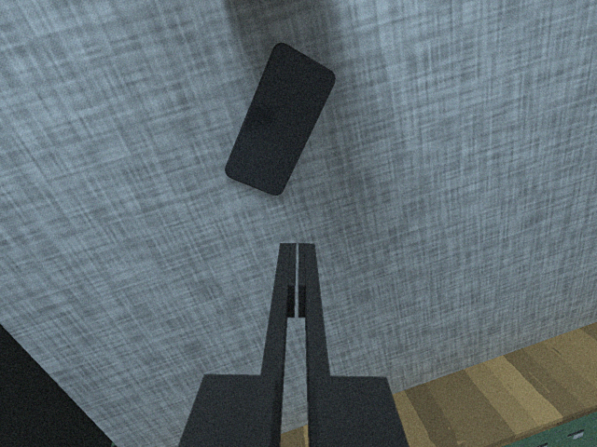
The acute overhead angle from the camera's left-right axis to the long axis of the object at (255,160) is 64 deg.
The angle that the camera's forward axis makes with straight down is 26 deg.
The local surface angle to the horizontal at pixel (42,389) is 90 deg.
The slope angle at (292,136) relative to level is 0 deg.
